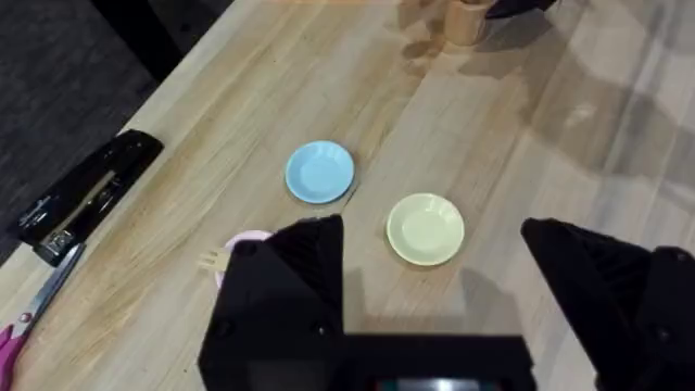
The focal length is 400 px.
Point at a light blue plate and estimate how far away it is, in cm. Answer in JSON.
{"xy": [319, 173], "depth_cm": 45.9}
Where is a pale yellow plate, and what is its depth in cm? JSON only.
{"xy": [427, 228], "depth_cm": 42.0}
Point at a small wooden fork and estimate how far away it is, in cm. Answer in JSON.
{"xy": [211, 259], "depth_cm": 43.6}
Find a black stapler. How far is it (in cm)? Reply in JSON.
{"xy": [92, 196], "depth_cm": 45.4}
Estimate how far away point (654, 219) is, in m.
0.402
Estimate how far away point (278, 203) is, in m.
0.454
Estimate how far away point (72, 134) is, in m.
1.627
